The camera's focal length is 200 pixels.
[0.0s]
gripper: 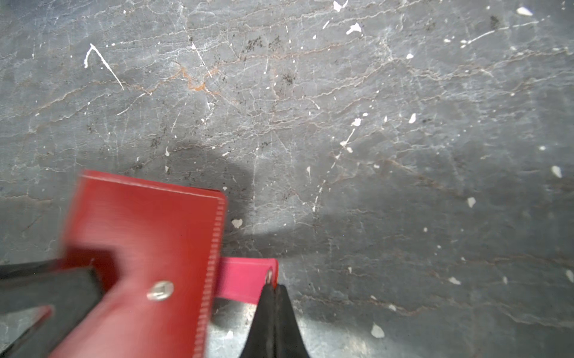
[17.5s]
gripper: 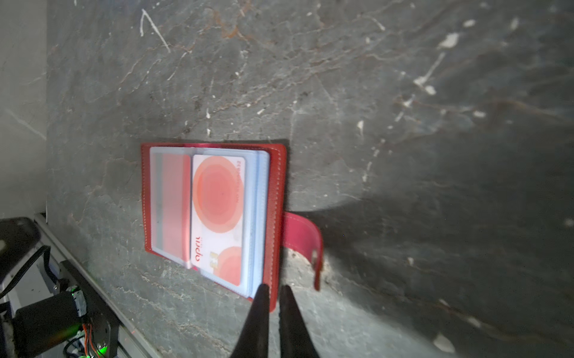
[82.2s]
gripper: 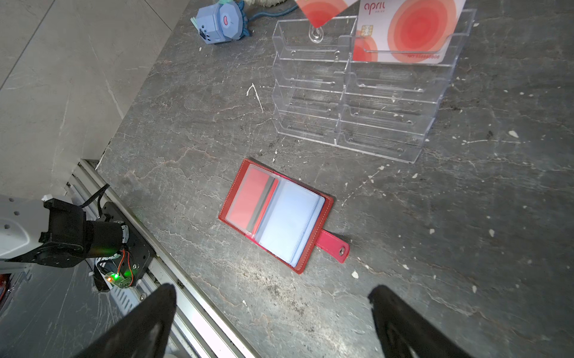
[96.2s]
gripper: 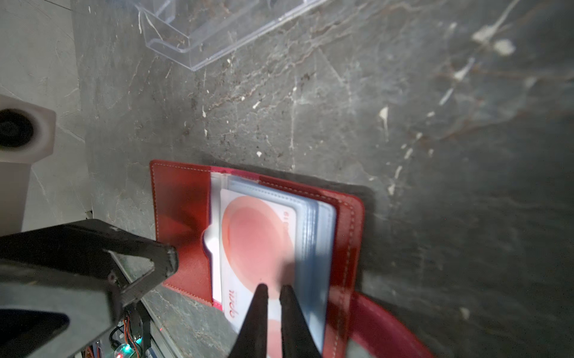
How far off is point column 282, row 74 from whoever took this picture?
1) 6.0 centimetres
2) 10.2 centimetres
2
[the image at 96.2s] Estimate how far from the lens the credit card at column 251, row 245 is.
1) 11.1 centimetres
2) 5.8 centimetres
1
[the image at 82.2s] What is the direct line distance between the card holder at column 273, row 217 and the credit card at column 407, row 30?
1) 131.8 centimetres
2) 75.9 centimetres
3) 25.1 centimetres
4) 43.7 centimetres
3
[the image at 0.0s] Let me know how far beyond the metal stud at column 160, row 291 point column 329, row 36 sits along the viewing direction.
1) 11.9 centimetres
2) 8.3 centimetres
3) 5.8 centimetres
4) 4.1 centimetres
3
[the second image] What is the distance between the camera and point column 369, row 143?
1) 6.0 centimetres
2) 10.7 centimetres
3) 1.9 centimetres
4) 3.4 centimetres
2
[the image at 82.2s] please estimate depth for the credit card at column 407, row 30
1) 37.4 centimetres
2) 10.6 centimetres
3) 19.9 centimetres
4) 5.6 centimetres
3
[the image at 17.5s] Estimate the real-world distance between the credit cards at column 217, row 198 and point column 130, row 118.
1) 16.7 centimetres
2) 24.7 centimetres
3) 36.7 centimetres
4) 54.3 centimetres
1
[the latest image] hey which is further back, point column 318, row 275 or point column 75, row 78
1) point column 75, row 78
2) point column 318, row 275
1
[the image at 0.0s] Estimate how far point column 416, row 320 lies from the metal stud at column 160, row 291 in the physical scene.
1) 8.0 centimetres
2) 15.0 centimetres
2
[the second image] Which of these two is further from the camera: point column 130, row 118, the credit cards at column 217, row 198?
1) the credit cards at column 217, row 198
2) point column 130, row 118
2
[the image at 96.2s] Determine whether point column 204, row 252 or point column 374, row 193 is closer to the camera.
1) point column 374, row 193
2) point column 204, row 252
1
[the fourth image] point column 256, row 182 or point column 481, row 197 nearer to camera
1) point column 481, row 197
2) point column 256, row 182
1
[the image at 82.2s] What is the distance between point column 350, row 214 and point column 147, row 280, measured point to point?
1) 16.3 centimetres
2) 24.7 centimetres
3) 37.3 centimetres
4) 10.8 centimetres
3
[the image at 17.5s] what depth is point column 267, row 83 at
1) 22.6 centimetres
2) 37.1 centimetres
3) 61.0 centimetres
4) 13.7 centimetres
4
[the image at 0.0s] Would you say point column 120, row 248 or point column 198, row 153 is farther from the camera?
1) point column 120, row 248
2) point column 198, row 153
2
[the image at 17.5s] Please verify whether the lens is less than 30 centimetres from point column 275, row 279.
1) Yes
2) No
1
